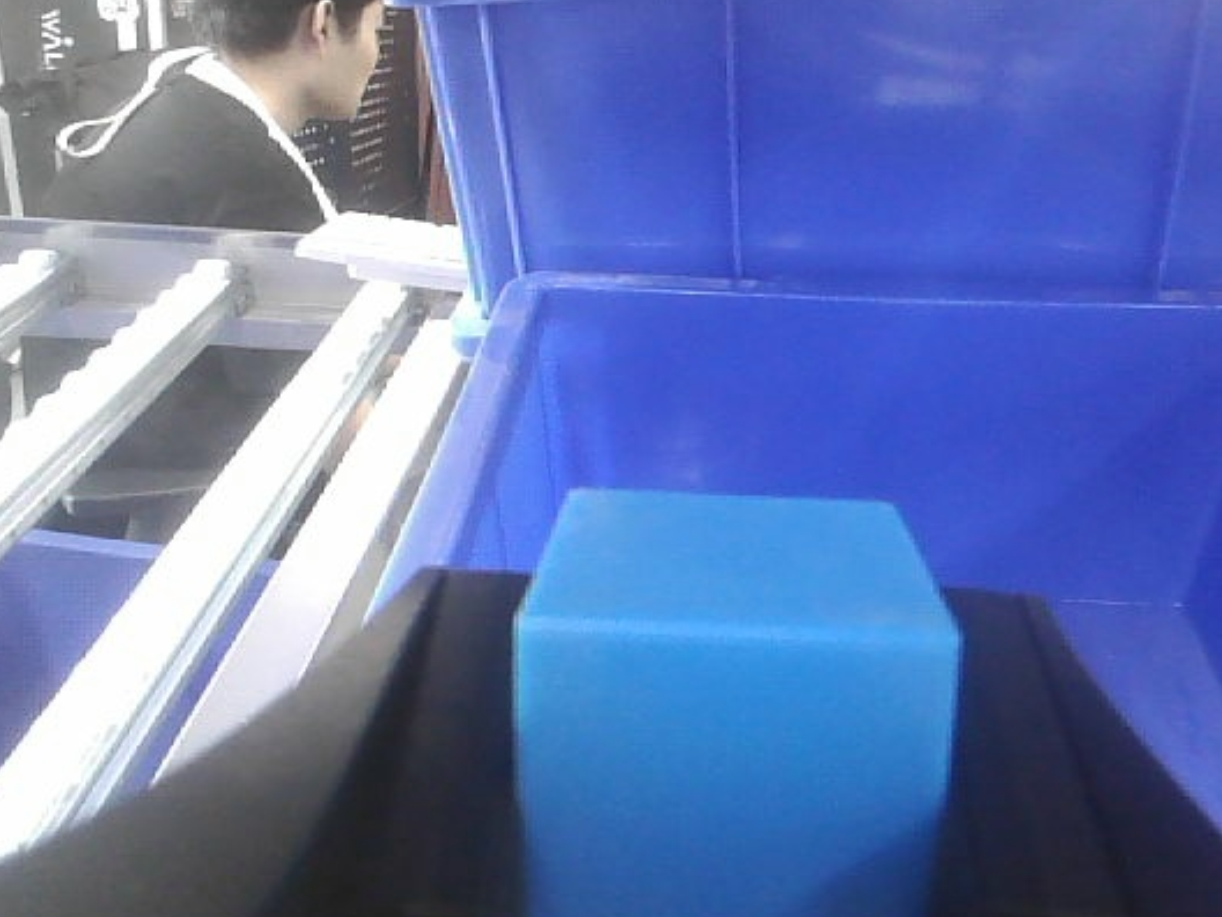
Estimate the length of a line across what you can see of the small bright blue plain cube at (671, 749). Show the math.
Actual span ≈ 3.4 cm
Opposite edges: (519, 749), (950, 749)
Span in the image = 950 - 519 = 431 px
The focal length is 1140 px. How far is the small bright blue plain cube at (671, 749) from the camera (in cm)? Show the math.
Depth = focal length · actual span / span in the image = 1140 · 3.4 / 431 = 9.0 cm
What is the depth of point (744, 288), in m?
0.50
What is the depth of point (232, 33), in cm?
129.1
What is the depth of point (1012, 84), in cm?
47.4
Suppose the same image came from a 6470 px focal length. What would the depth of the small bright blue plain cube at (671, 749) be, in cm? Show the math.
Depth = focal length · actual span / span in the image = 6470 · 3.4 / 431 = 51.0 cm
